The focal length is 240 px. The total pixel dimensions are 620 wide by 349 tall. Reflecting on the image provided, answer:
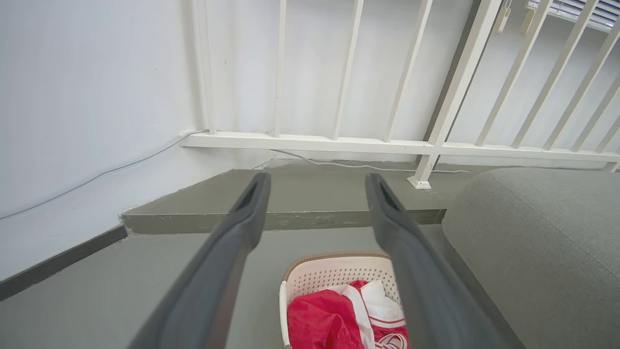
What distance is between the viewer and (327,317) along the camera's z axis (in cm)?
45.2

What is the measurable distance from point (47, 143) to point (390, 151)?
0.874 metres

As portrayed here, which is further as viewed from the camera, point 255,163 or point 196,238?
point 255,163

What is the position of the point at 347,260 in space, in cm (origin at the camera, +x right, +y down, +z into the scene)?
(8.4, 20.7, 51.9)

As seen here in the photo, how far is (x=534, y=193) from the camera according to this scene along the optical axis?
1.580 feet

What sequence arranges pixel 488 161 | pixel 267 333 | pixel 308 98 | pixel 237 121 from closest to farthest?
pixel 267 333, pixel 237 121, pixel 308 98, pixel 488 161

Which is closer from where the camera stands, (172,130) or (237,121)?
(172,130)

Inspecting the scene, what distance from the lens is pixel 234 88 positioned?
746mm

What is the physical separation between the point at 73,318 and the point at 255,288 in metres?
0.377

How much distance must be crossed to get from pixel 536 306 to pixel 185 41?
36.36 inches

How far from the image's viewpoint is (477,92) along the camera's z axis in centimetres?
94.4

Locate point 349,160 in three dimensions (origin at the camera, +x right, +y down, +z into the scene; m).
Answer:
(0.182, -0.029, 1.061)

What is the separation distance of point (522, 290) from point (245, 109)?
85.4 centimetres

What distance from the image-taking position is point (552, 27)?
0.758 meters

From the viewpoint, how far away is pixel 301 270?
49.8 cm

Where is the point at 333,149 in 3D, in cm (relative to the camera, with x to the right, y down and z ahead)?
(7.8, -5.7, 76.5)

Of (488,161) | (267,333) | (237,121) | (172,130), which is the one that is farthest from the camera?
(488,161)

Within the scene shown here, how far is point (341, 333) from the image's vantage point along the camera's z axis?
0.436 m

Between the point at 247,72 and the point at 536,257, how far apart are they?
0.850 m

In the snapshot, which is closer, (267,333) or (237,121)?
(267,333)

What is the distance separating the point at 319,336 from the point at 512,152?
0.997 m

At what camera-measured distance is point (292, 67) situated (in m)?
0.855

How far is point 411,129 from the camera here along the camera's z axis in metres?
1.077
